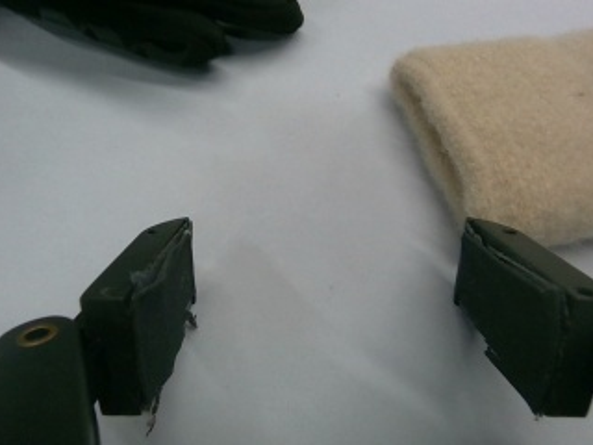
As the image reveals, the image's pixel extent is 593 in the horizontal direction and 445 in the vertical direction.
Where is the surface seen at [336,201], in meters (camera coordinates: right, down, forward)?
(0.012, -0.007, 0.127)

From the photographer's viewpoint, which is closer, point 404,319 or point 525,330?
point 525,330

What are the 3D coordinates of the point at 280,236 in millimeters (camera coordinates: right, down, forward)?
(-5, 4, 121)

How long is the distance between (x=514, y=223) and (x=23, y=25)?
19.5cm

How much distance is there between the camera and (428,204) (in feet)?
0.418

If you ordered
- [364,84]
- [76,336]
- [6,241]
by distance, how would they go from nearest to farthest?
[76,336]
[6,241]
[364,84]

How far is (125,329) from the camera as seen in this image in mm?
62

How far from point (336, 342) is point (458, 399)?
1.31 inches

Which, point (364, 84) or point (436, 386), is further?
point (364, 84)

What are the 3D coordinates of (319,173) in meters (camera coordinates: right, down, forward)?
(0.008, -0.016, 0.132)

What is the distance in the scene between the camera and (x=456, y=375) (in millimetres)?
104

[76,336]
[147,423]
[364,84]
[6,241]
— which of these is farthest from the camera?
[364,84]

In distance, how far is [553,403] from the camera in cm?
6.6

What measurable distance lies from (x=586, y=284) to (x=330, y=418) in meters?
0.063

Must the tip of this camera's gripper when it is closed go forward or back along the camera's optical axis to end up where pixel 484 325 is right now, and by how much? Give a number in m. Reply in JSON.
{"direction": "back", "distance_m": 0.030}

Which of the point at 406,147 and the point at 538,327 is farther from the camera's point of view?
the point at 406,147

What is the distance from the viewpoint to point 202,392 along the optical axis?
10.0 centimetres

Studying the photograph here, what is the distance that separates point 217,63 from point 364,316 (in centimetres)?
10.9

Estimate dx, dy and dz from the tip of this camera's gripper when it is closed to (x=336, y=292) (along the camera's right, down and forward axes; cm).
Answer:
(0.4, 1.3, 0.1)

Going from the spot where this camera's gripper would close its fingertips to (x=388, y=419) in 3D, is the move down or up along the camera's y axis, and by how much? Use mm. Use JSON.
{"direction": "down", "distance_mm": 42}

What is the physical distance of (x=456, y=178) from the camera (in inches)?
4.59

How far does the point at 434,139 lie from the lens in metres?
0.123

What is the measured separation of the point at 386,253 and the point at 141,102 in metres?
0.101

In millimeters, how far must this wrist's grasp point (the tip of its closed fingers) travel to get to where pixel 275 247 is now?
15

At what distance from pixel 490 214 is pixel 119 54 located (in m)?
0.144

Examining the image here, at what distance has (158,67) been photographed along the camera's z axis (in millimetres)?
153

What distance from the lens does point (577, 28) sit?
0.170 m
